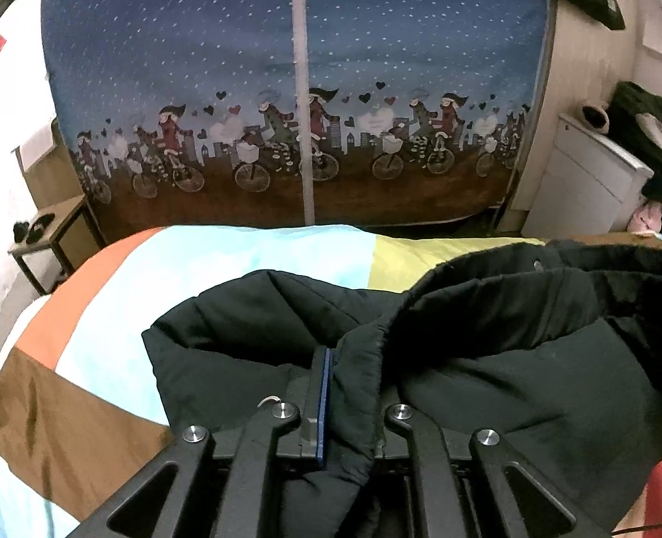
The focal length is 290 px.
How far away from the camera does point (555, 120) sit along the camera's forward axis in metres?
0.74

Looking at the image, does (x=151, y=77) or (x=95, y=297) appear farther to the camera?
(x=151, y=77)

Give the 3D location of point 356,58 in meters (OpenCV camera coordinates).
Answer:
(0.055, -0.491, 0.542)

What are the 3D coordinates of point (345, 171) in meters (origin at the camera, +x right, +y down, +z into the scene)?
(0.037, -0.266, 0.757)

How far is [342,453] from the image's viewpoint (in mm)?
70

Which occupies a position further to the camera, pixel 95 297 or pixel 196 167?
pixel 196 167

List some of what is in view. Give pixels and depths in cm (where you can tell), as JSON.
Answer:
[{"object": "black padded jacket", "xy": [502, 387], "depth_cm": 12.4}, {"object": "fabric wardrobe", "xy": [291, 106], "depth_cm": 60.5}, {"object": "small wooden side table", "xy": [52, 237]}, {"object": "colour-block bedspread", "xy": [118, 340], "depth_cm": 21.8}]

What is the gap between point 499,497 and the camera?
0.127 ft

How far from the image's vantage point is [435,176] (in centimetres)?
81.5

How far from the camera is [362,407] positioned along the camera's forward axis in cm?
8.0

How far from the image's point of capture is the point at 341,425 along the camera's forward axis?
77 mm

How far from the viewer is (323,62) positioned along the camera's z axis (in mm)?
540

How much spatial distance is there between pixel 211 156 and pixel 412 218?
0.64 metres

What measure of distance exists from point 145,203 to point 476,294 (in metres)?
0.92

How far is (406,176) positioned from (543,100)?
650 millimetres

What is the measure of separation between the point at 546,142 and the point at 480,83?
18.42 inches

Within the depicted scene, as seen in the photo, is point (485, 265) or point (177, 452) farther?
point (485, 265)

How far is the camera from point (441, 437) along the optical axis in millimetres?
63
